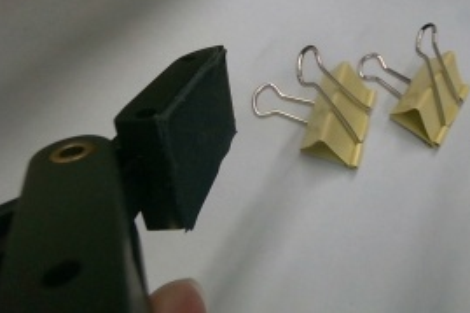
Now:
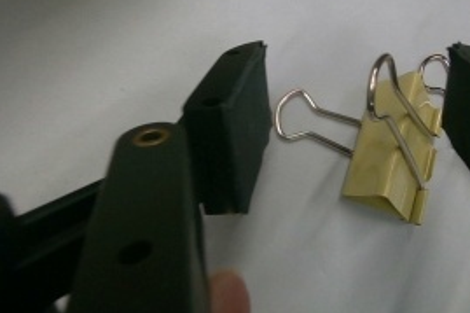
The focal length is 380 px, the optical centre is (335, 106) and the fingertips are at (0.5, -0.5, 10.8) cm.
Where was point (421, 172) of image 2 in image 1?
[357, 131]
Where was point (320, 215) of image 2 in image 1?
[286, 166]
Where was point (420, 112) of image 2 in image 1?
[352, 90]
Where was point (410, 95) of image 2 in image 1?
[340, 77]
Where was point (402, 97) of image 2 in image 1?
[332, 78]
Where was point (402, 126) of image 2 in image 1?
[335, 97]
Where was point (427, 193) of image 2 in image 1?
[361, 145]
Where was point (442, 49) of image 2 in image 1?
[378, 50]
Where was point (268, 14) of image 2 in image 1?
[246, 35]
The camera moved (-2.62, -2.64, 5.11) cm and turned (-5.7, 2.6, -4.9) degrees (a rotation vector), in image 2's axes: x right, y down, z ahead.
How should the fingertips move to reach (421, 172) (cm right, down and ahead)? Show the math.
Match in image 1: (357, 131)
Lens distortion: small
With the camera's turn undone = (357, 131) rotated by (5.7, -2.6, 4.9) degrees = (339, 94)
Shift in x = 339 − 421 = -82 px
Pixels from centre = 339 − 335 = 4 px
Depth = (focal length × move right − pixels from centre × move ahead) / shift = (380 × (-2.62) − 4 × 5.11) / (-82) = (-995.6 − 20.44) / (-82) = -1016.04 / (-82) = 12.4 cm
Right of the camera = (x − centre x) × depth / focal length = (421 − 335) × 12.4 / 380 = 2.8 cm
Down from the camera = (y − centre y) × depth / focal length = (172 − 106) × 12.4 / 380 = 2.2 cm
From the fingertips = (right, down, depth) − fingertips = (2.8, 2.2, 12.4) − (0.5, -0.5, 10.8) = (2.3, 2.7, 1.6) cm
Between the fingers? no
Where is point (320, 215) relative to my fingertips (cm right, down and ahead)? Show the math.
Match in image 1: (286, 166)
Lens distortion: small
With the camera's turn undone = (286, 166) rotated by (5.7, -2.6, 4.9) degrees = (266, 123)
Shift in y = 123 − 215 = -92 px
Pixels from centre = 123 − 106 = 17 px
Depth = (focal length × move down − pixels from centre × move ahead) / shift = (380 × (-2.64) − 17 × 5.11) / (-92) = (-1003.2 − 86.87) / (-92) = -1090.07 / (-92) = 11.8 cm
Right of the camera = (x − centre x) × depth / focal length = (320 − 335) × 11.8 / 380 = -0.5 cm
Down from the camera = (y − centre y) × depth / focal length = (215 − 106) × 11.8 / 380 = 3.4 cm
From the fingertips = (right, down, depth) − fingertips = (-0.5, 3.4, 11.8) − (0.5, -0.5, 10.8) = (-1.0, 3.9, 1.0) cm
Between the fingers? no
